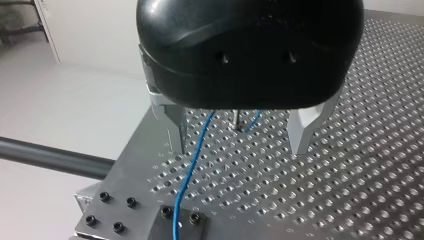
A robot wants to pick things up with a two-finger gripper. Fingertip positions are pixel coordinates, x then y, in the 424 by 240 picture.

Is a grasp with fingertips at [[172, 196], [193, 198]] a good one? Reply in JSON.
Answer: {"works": true}

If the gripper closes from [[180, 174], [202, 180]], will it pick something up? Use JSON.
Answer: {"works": true}

